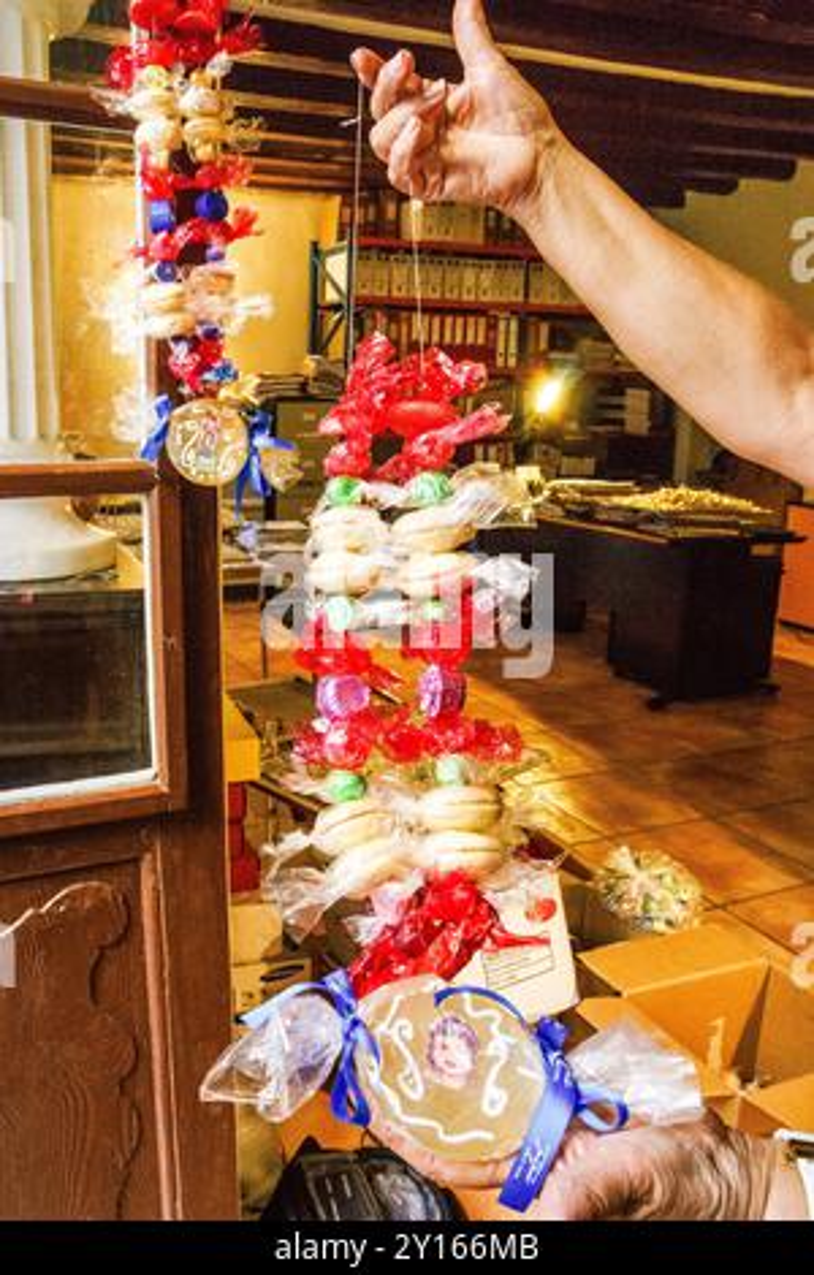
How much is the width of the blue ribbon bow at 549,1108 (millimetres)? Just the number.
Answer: 43
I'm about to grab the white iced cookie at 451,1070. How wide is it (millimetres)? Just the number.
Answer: 109
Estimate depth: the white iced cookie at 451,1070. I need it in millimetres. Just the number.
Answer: 871
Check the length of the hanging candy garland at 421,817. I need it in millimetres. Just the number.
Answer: 503
